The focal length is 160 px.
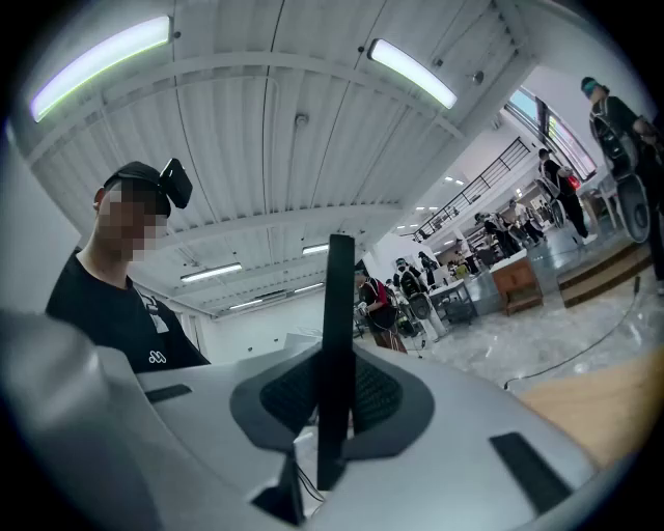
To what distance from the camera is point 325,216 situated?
8.401 feet

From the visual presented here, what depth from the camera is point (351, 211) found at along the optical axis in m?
2.795

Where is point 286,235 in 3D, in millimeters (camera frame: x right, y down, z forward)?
(-936, -602, 2908)

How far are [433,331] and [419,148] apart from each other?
10.244 ft

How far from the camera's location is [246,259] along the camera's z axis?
305.2 cm

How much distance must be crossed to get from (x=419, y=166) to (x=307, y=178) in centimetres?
205.4

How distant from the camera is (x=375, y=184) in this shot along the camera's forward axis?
2496 mm

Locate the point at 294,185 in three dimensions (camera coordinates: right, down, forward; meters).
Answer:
(-0.557, -1.105, 1.932)

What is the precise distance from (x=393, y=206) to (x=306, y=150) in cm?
235.8

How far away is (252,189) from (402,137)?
2123mm

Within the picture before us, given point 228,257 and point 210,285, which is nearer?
point 228,257

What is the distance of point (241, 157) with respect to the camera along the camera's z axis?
1.288m

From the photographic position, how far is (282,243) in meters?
3.067

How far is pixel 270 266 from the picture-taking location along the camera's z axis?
377.8cm

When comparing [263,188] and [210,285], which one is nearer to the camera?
[263,188]

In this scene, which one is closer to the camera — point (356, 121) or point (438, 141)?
point (356, 121)

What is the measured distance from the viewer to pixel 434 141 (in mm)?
1870
